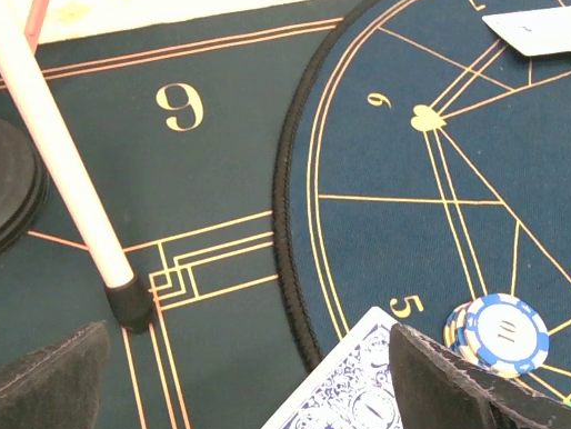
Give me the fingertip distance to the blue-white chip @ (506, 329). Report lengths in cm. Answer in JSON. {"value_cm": 14.1}
